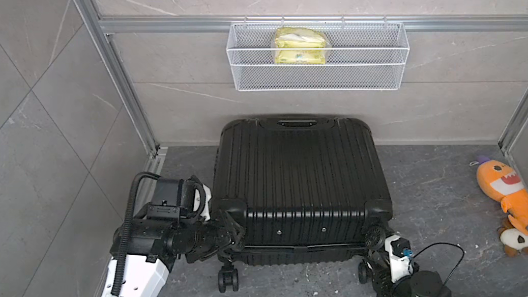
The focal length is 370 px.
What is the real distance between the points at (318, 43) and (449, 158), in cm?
58.8
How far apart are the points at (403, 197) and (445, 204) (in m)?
0.123
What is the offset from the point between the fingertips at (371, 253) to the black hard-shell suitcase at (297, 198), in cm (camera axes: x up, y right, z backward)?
13.5, -16.9, 8.6
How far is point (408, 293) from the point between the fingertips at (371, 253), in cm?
14.4
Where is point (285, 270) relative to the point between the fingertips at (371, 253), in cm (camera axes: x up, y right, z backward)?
-5.9, -20.6, -7.7
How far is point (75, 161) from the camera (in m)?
0.894
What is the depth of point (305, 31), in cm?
90.5
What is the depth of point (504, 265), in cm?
96.5
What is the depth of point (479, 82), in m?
1.091
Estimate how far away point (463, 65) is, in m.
1.048
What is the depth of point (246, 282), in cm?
93.3
